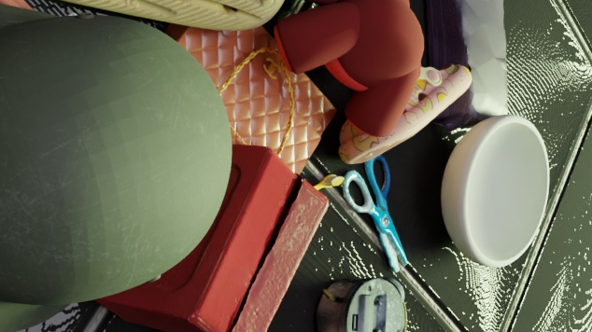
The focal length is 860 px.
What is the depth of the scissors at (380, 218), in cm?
92.4
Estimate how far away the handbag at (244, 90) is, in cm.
76.4
